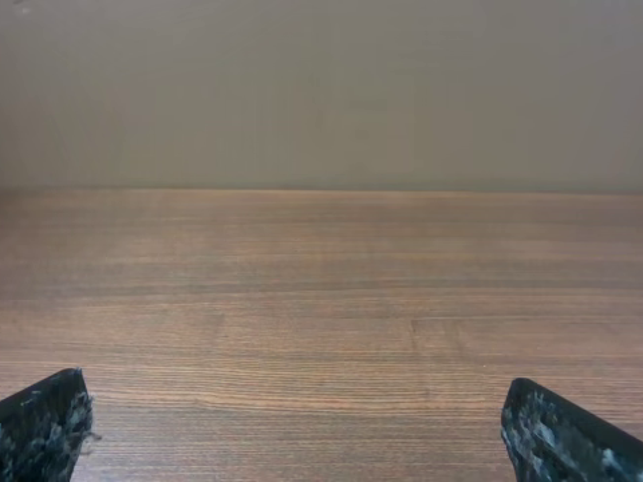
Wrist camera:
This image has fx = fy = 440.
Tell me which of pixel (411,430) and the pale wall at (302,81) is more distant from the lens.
pale wall at (302,81)
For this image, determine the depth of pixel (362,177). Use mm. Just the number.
632
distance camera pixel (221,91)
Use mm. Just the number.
572
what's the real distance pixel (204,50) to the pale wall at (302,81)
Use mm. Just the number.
130
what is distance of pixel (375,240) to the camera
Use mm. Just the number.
504
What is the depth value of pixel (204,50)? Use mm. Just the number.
547
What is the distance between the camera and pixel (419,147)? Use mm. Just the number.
611
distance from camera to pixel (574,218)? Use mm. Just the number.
560
